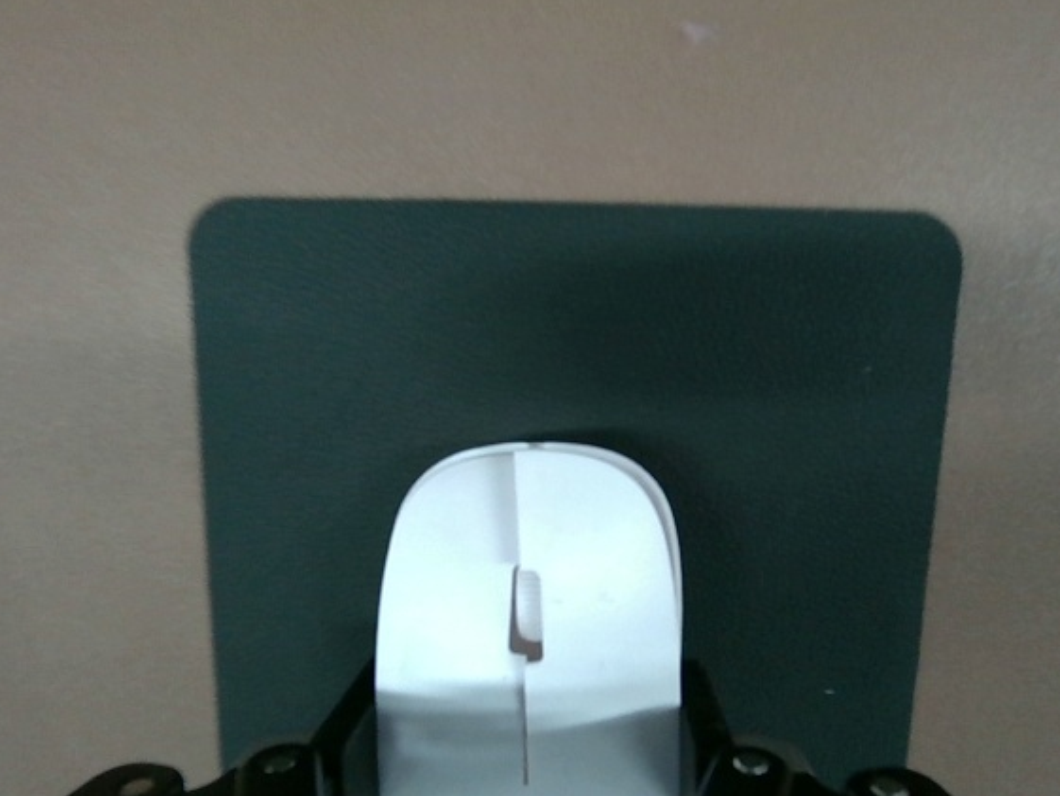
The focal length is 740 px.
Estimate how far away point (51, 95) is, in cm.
15.1
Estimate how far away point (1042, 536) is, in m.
0.17
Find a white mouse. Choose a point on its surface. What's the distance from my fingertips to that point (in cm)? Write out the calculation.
Where the fingertips would meet: pixel (534, 720), depth ≈ 16.4 cm
White mouse: pixel (530, 619), depth ≈ 13.9 cm
Ahead = object depth - fingertip depth = 13.9 - 16.4 = -2.5 cm
Right of the fingertips ≈ 0.1 cm
Down from the fingertips ≈ -2.9 cm
Straight-line distance = √(ahead² + right² + down²) = √((-2.5)² + 0.1² + (-2.9)²) = 3.8 cm
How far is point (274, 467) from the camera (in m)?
0.16
